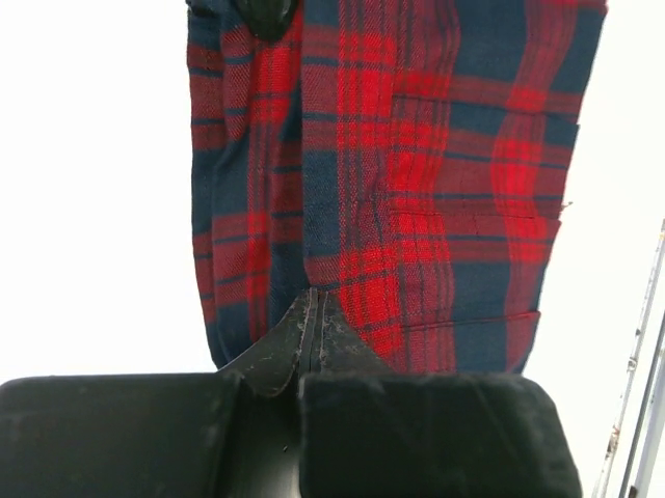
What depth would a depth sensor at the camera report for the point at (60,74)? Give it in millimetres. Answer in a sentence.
Relative to the camera, the point at (60,74) sits at a depth of 258 mm.

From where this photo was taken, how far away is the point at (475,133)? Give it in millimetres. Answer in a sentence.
From the look of it, the point at (475,133) is 218 mm from the camera.

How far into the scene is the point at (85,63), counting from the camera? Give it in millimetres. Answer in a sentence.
In this image, the depth of the point at (85,63) is roughly 258 mm.

